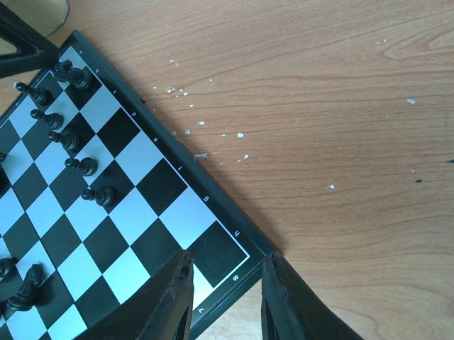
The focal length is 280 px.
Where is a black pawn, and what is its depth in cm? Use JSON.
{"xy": [87, 166], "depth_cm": 22.0}
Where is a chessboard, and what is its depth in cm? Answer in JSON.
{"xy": [96, 251], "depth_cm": 21.2}
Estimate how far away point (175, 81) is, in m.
0.239
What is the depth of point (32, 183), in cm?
24.5
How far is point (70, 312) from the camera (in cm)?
20.9
